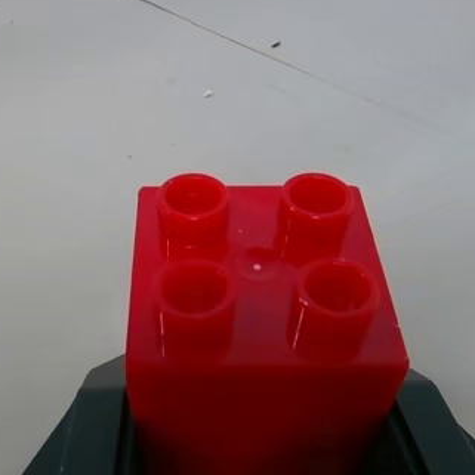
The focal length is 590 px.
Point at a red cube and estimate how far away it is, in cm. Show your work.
Pixel: (268, 357)
Edge pixels: (127, 338), (401, 338)
Size in the image = 401 - 127 = 274 px
True size ~ 3.2 cm
Distance = focal length * true size / size in the image = 590 * 3.2 / 274 = 6.9 cm
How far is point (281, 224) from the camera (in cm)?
7.7
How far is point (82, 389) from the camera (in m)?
0.076
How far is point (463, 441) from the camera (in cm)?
6.7
